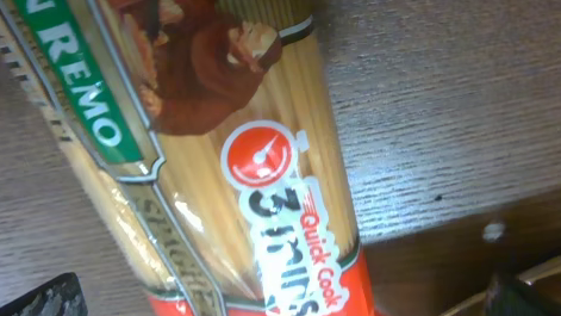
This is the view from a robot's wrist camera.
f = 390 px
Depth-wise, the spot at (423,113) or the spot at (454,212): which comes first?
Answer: spot at (423,113)
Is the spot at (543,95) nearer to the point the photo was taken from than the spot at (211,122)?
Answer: No
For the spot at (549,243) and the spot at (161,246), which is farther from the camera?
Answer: spot at (549,243)
